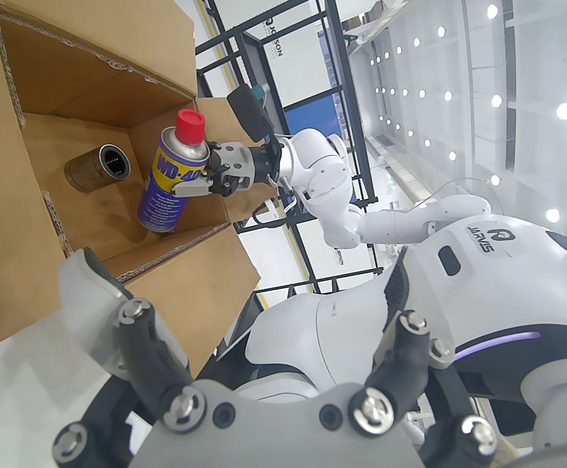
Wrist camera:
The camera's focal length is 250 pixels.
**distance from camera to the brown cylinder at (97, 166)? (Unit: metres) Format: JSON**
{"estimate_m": 0.318}

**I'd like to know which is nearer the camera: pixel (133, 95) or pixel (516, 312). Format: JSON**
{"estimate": "pixel (516, 312)"}

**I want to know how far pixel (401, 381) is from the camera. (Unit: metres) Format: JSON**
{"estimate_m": 0.065}

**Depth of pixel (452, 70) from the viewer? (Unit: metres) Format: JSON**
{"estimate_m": 4.162}

